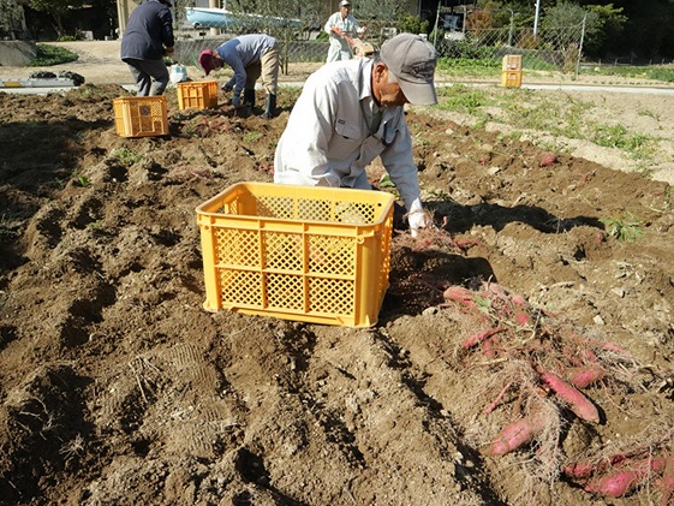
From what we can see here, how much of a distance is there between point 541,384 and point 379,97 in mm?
1858

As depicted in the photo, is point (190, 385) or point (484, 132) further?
point (484, 132)

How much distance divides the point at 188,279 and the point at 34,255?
1.23 metres

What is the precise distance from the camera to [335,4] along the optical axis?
107 feet

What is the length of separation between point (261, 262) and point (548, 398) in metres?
1.50

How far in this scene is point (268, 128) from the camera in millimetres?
8805

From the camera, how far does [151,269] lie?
12.7 feet

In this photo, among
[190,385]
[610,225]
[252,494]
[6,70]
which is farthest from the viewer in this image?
[6,70]

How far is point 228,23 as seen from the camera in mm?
20808

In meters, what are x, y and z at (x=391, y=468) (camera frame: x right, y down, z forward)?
(0.21, 0.83, 2.33)

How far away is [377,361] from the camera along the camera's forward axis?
2.92 meters

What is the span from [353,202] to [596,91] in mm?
11857

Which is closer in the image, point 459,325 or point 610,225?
point 459,325

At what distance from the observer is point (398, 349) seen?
10.4ft

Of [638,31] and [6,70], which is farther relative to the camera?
[638,31]

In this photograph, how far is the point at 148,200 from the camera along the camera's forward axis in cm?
545

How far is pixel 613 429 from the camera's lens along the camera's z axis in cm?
258

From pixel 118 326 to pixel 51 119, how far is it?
22.5ft

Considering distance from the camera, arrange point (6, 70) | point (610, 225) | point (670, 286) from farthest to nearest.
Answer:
point (6, 70) > point (610, 225) > point (670, 286)

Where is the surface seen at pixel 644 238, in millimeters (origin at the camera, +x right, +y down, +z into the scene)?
(2464, -116, 4804)

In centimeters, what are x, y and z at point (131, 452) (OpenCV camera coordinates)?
(-81, 78, 238)

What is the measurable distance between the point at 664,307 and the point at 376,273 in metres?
1.94

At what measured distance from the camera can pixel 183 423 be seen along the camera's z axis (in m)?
2.54
